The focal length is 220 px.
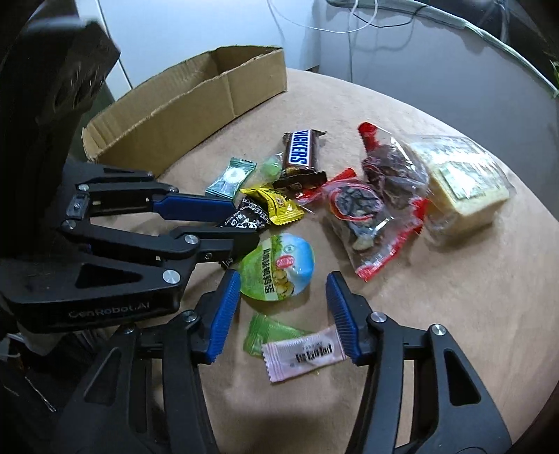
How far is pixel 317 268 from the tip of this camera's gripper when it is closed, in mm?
22

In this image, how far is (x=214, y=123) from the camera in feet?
0.662

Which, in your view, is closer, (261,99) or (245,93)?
(245,93)

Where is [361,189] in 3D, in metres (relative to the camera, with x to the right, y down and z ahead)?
(0.050, -0.020, 0.126)

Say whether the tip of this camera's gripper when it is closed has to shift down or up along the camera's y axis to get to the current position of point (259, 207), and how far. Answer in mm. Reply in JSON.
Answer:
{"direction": "up", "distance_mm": 46}

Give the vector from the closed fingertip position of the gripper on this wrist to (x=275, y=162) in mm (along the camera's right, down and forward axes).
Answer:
(-6, -81, 31)

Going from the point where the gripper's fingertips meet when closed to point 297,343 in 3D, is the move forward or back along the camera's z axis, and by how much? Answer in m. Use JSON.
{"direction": "back", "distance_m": 0.029}

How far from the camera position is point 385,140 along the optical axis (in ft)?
0.429

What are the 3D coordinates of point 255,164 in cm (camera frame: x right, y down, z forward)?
(-2.2, -4.8, 17.7)

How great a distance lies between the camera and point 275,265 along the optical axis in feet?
0.365

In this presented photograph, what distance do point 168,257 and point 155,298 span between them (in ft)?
0.074

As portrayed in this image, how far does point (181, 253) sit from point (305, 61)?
743 mm

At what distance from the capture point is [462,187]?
11.7 centimetres

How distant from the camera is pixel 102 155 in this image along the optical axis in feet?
0.403

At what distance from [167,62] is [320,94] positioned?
0.308 meters

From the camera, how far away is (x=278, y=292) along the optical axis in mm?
107

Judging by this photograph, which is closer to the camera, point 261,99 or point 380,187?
point 380,187

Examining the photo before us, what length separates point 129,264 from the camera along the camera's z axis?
0.211 ft

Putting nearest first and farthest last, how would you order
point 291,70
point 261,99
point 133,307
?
point 133,307
point 261,99
point 291,70

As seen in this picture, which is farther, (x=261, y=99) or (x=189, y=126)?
(x=261, y=99)

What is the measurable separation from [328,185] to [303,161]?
27 mm

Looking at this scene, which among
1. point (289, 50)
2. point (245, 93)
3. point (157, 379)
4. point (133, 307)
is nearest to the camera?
point (133, 307)

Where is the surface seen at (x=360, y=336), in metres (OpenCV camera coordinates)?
(0.028, 0.041, 0.066)

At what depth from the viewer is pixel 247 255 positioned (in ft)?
0.416

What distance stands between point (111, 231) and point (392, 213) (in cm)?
14.2

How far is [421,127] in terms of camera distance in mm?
199

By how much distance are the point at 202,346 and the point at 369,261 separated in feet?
0.286
